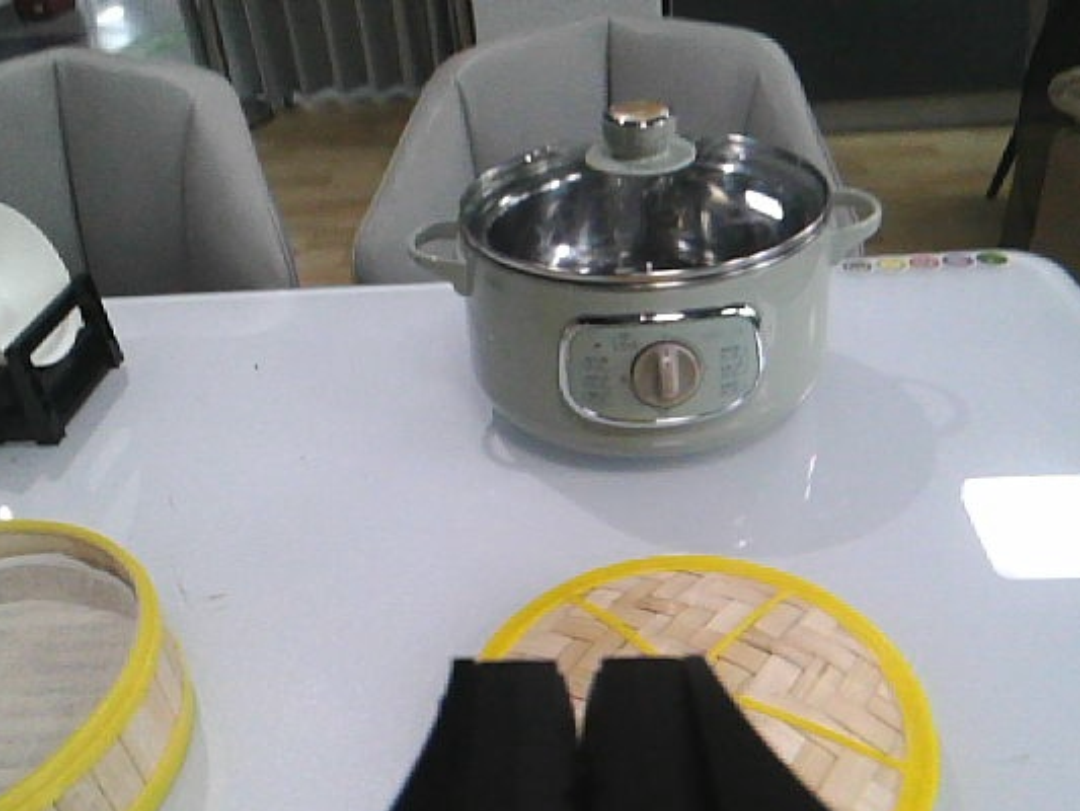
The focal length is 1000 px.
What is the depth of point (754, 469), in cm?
64.1
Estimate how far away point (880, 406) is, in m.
0.689
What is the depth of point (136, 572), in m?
0.497
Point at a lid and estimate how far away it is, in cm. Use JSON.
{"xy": [667, 187], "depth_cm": 61.7}
